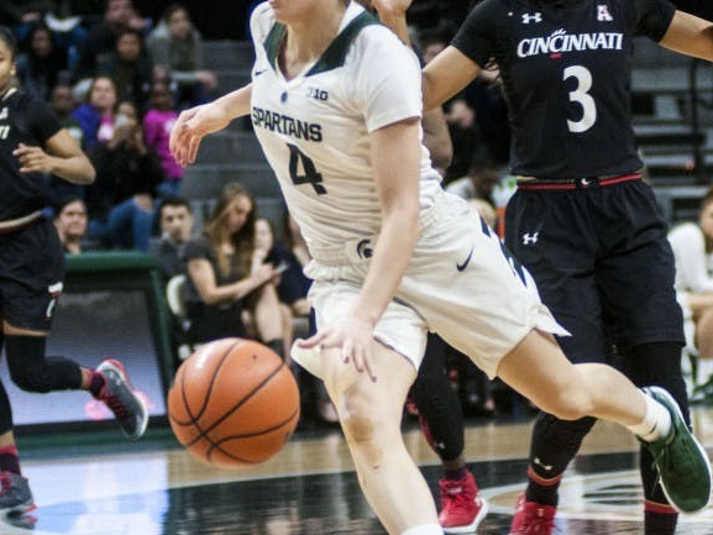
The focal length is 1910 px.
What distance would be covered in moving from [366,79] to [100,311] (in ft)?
26.2

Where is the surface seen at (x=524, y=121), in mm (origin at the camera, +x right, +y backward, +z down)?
(479, -5432, -416)

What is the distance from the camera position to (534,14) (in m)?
5.40

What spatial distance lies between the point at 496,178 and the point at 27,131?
5.68m

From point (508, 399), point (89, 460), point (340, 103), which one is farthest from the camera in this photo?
point (508, 399)

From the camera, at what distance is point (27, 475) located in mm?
10127

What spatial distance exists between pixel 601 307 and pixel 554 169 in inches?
16.1

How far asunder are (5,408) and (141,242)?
5340 millimetres

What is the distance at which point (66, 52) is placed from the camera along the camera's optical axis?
15807 mm

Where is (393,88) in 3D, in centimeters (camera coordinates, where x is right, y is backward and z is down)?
(8, -422, -40)

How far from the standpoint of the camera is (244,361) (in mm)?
5644

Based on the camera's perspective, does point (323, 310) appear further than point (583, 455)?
No

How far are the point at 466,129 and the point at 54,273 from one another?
23.3 ft

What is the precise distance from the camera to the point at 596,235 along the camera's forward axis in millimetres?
5309

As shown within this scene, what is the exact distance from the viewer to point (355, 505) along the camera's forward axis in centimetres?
772

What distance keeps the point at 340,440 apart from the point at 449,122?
4299 millimetres

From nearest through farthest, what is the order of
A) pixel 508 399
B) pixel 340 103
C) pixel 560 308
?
pixel 340 103
pixel 560 308
pixel 508 399

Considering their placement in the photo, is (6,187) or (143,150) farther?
(143,150)

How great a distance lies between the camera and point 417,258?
443 cm

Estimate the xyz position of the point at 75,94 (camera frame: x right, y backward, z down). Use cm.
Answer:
(-219, -1498, -135)

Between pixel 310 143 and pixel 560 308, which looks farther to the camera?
pixel 560 308

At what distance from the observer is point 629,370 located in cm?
540

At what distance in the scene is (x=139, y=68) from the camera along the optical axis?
49.8 ft
